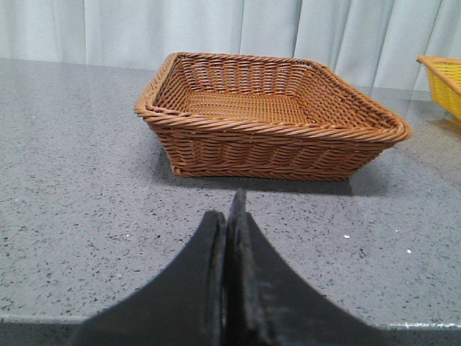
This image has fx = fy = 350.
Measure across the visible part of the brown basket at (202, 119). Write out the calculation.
True span ≈ 23.3 cm
Opposite edges: (136, 113), (404, 121)
Apparent span = √((404 - 136)² + (121 - 113)²) = 268 px
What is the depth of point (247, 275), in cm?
7.8
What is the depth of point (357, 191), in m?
0.332
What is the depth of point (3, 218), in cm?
25.0
